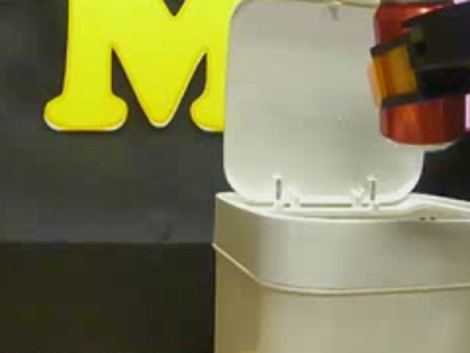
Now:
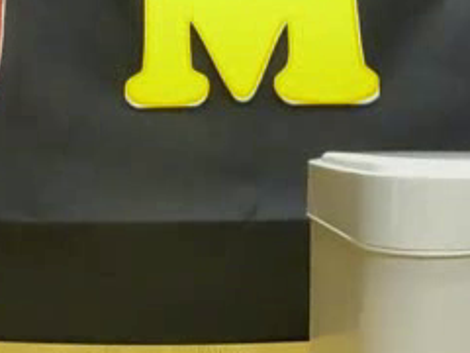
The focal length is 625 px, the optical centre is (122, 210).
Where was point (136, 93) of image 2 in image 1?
[55, 115]
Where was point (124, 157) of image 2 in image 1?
[40, 178]
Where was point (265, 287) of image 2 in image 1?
[172, 309]
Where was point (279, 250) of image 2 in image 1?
[187, 273]
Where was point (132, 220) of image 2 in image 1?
[45, 240]
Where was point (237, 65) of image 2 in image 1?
[156, 92]
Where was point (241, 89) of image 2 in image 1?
[158, 115]
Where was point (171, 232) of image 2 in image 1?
[83, 252]
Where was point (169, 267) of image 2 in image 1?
[80, 286]
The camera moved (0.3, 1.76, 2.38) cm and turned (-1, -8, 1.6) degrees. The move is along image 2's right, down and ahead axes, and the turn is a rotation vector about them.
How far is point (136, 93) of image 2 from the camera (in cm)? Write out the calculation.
Same point in image 1: (55, 115)
Lens distortion: too large to triangulate
Estimated depth ≈ 85.4 cm
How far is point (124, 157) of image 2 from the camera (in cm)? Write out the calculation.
Same point in image 1: (40, 178)
Lens distortion: too large to triangulate
Estimated depth ≈ 84.2 cm
